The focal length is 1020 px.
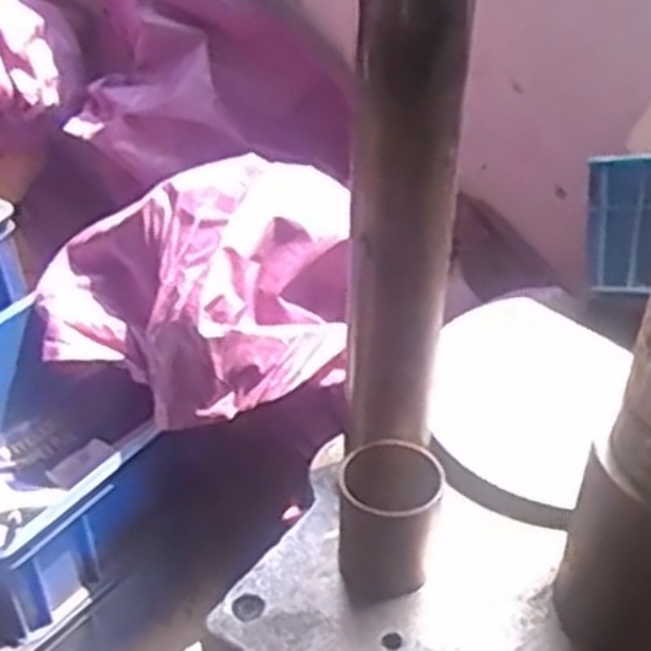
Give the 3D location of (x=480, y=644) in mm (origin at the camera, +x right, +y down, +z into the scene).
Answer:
(103, 211, 653)

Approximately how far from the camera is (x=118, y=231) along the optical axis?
3.821ft

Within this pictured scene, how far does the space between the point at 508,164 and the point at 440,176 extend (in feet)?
2.21

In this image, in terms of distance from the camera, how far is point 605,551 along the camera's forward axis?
64.0 cm

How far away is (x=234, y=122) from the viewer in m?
1.28

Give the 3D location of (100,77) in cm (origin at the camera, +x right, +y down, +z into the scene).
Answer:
(-27.3, -29.7, 131.3)

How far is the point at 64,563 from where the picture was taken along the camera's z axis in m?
1.00

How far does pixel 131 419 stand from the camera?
1.19 meters

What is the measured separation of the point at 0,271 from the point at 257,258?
15.37 inches

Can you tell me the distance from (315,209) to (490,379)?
0.748ft

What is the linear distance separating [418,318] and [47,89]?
77.5 centimetres

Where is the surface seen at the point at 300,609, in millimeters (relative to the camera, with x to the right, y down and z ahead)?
(-17, 195, 684)

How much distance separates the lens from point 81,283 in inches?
45.05

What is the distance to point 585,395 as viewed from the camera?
918 millimetres

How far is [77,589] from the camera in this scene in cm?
102.8

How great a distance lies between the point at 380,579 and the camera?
692 mm

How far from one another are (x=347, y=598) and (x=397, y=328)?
0.19 meters
